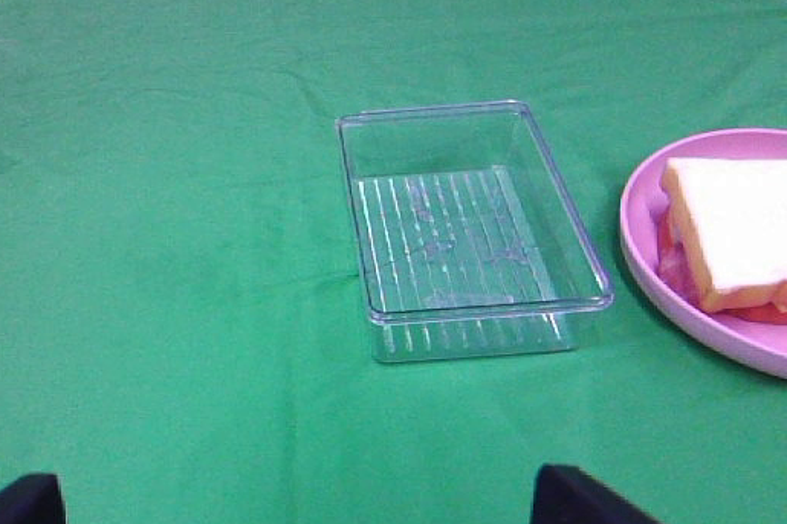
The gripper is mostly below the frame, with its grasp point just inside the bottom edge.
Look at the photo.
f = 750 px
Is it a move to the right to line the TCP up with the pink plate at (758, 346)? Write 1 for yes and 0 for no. 1
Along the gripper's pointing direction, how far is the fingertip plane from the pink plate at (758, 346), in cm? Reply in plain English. Looking down the gripper's axis, the fingertips are behind the pink plate at (758, 346) by 27.4 cm.
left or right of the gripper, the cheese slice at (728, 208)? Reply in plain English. The lateral correction needed for the cheese slice at (728, 208) is to the right.
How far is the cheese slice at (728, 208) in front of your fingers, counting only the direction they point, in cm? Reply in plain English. Looking down the gripper's axis, the fingertips are behind the cheese slice at (728, 208) by 33.9 cm.
